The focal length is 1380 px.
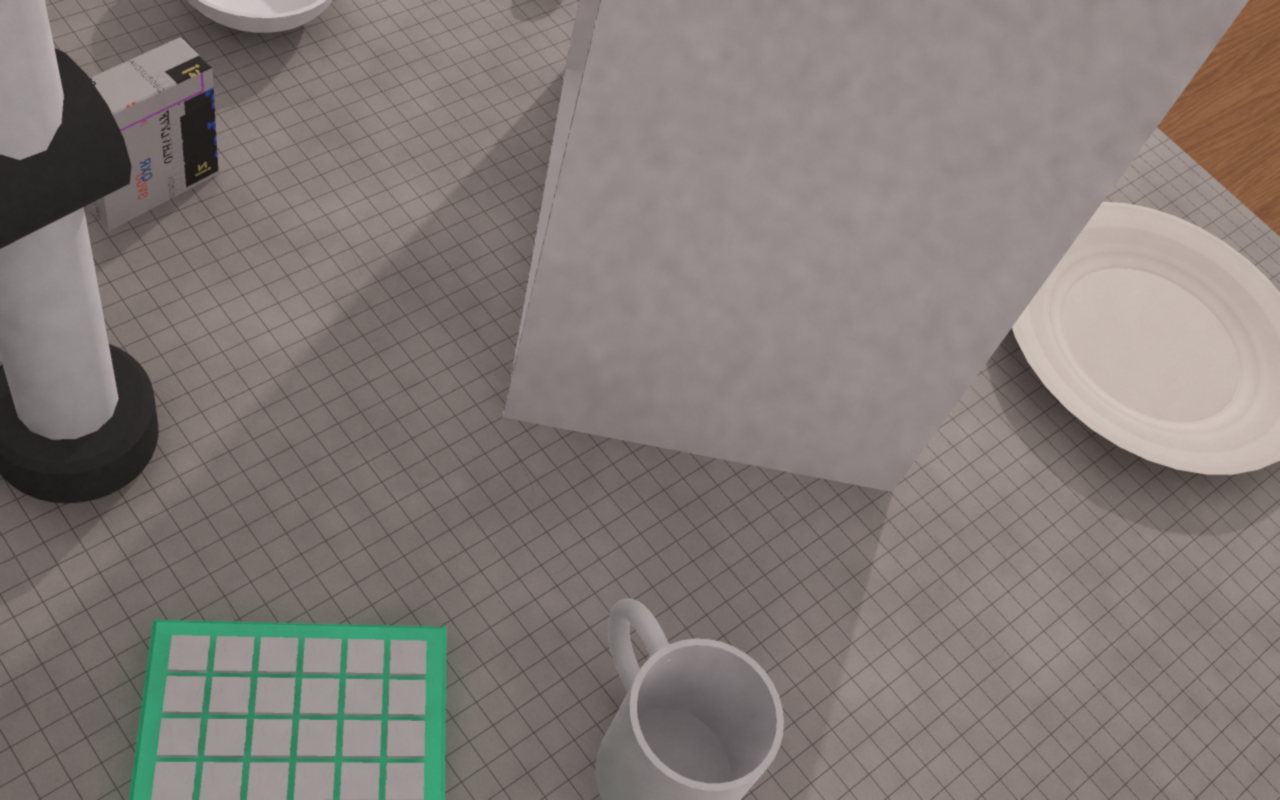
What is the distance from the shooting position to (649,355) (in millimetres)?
671

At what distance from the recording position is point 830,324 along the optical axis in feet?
2.096

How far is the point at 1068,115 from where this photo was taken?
523 mm

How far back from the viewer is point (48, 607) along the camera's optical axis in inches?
24.43

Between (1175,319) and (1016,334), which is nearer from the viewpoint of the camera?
(1016,334)

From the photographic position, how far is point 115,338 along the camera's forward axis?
70.4 cm

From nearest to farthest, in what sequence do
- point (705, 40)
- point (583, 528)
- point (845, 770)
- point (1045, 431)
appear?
1. point (705, 40)
2. point (845, 770)
3. point (583, 528)
4. point (1045, 431)

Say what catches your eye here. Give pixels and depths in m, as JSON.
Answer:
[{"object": "plate", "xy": [1161, 342], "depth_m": 0.852}]

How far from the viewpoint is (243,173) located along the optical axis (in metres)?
0.780

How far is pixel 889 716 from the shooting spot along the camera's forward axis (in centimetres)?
67.8

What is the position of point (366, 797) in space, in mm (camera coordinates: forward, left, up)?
(587, 116, -169)

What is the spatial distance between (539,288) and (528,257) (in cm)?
15.7

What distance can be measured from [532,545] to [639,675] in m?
0.131

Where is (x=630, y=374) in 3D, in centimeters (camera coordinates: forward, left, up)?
(68.5, 0.5, 1.3)

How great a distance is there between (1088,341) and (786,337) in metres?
0.279

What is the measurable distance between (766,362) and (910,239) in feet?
0.357

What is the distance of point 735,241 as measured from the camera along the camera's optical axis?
59.8cm
